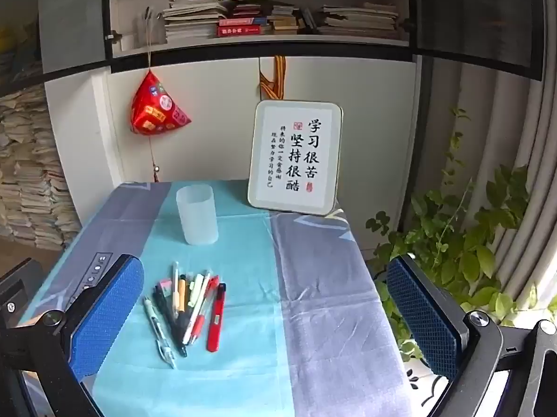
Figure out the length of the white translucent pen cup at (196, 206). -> It's about 11.5cm long.
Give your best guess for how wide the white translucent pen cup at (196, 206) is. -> Around 6.4cm, I'd say.
